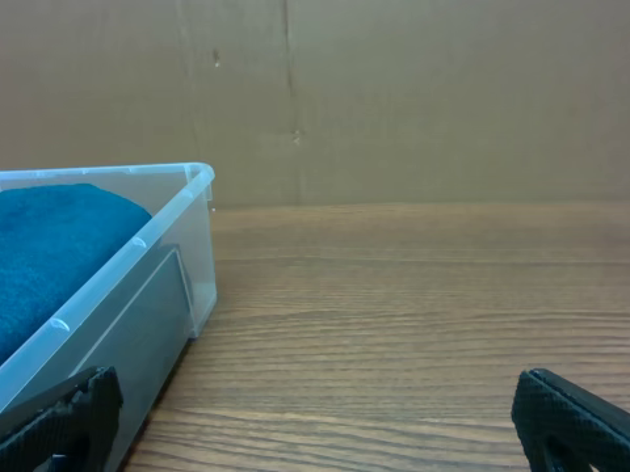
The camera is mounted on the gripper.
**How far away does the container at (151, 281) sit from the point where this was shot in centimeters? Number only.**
30.0

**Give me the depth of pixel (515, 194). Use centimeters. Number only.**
60.3

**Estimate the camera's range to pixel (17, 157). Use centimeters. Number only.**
67.2

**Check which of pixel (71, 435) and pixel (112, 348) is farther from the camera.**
pixel (112, 348)

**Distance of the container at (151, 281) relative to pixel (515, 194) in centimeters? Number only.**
51.0

